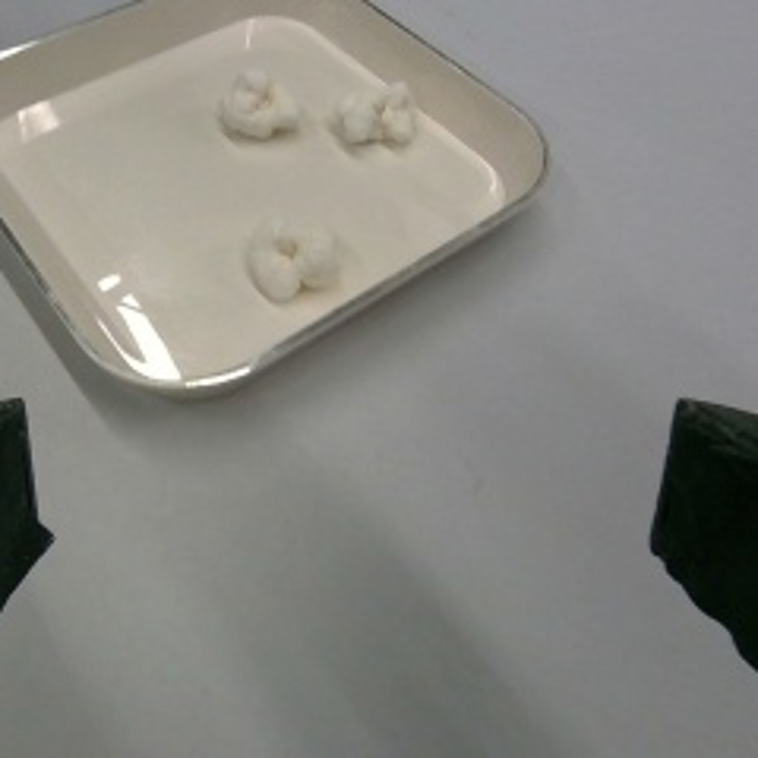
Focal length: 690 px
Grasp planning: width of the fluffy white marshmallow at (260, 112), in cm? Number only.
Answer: 2.1
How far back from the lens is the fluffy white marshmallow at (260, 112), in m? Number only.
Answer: 0.220
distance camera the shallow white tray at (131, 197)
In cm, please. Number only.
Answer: 21.4
